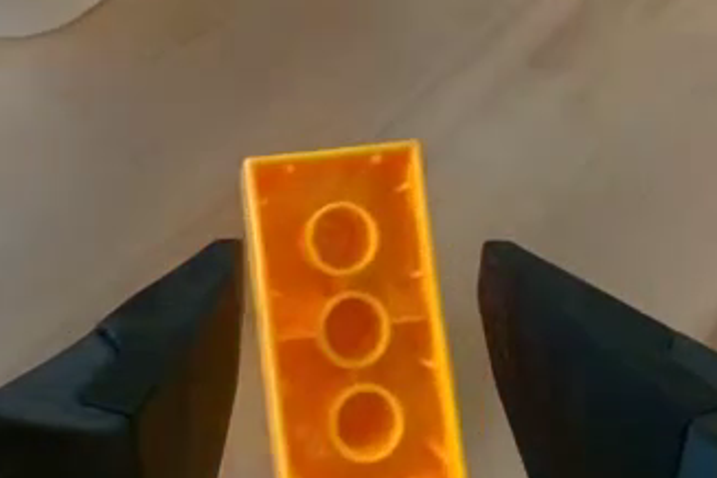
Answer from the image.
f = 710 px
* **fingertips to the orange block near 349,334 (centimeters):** 1.0
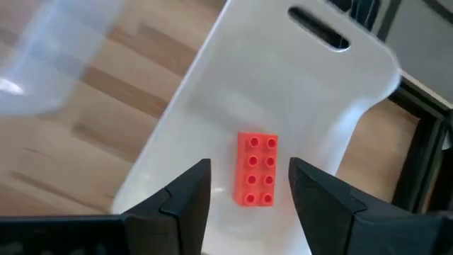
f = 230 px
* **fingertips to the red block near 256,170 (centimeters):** 9.2
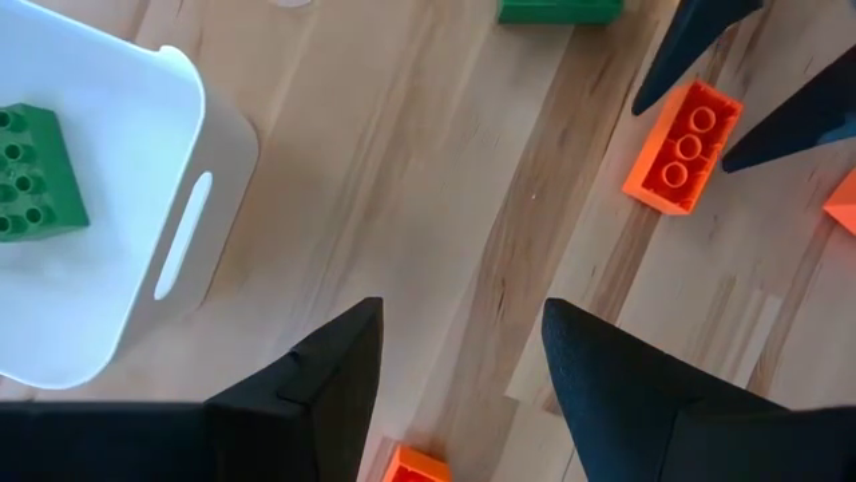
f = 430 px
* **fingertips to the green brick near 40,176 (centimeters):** 24.2
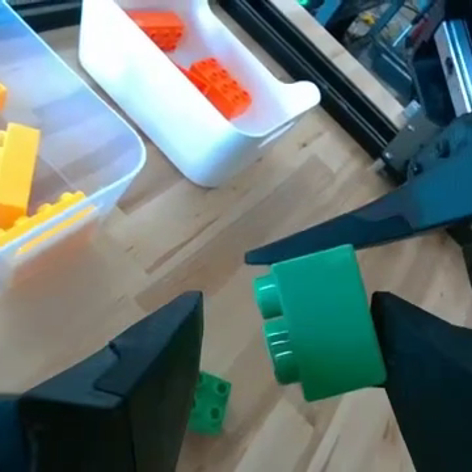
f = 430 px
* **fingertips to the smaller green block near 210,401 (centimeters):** 18.3
